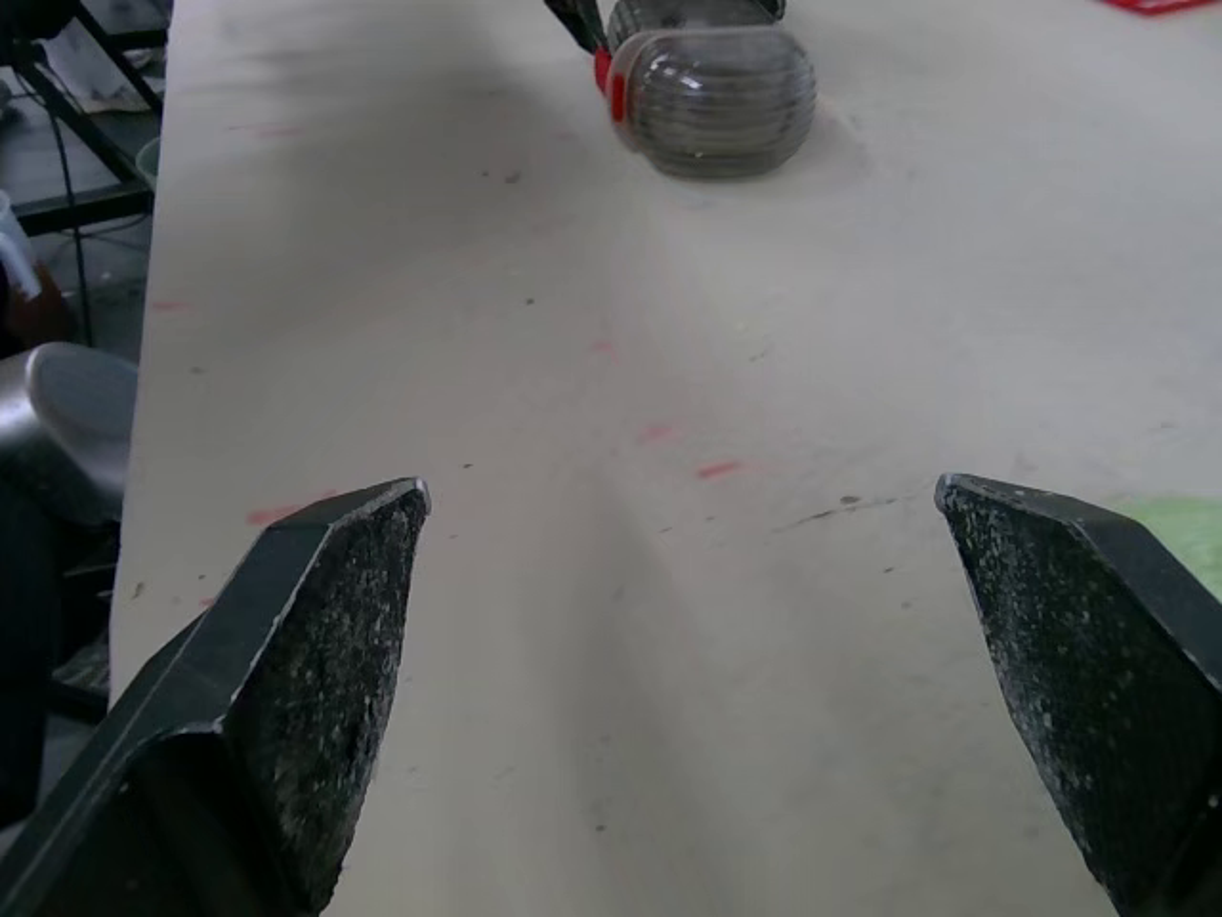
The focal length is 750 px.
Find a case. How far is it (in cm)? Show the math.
Location: (718, 75)
Endpoints: (602, 90), (816, 90)
Size in pixels = 816 - 602 = 214 px
True size: about 7.8 cm
Distance from the camera = focal length * true size / size in pixels = 750 * 7.8 / 214 = 27.3 cm
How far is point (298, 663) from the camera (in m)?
0.064
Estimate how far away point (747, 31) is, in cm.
26.2
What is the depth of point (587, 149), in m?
0.295
